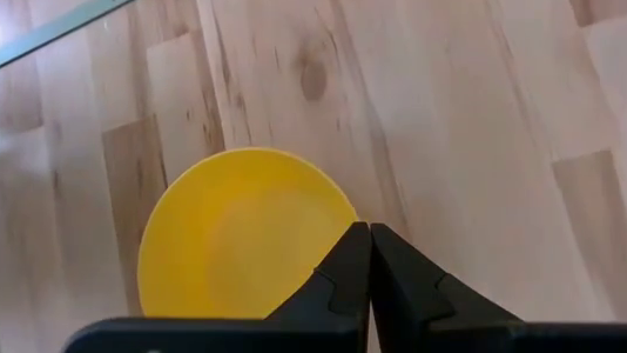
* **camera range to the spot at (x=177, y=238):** 22 cm
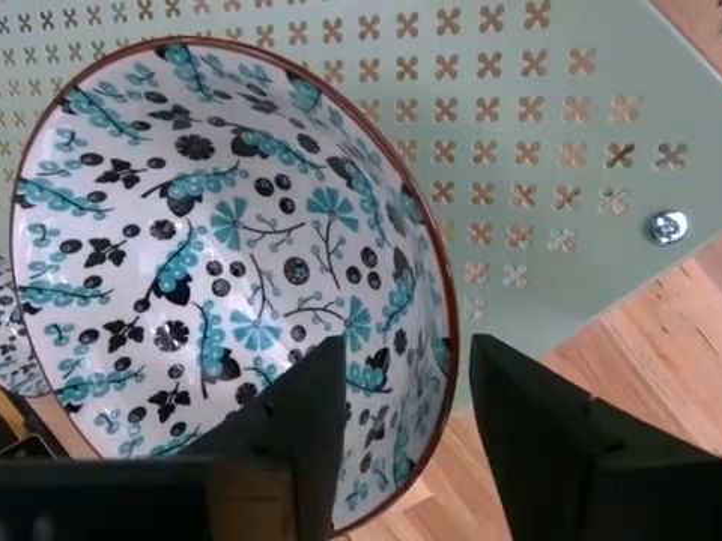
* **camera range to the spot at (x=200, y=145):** 13 cm
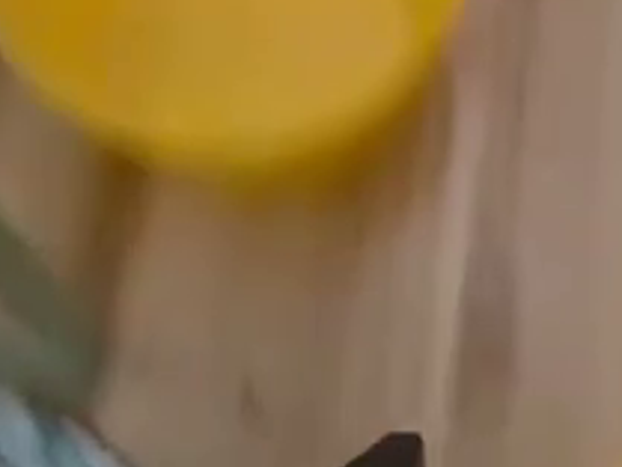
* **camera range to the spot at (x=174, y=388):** 26 cm
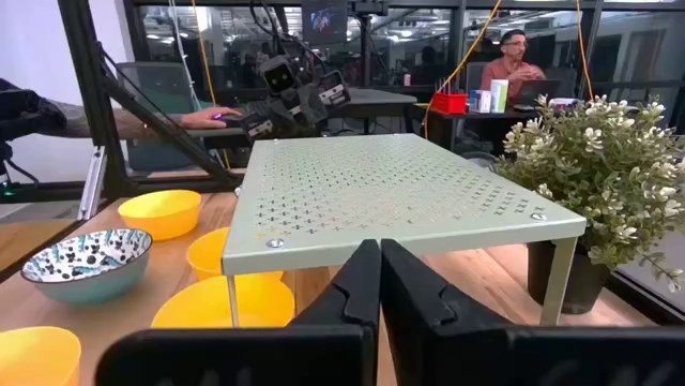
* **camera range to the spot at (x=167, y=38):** 322 cm
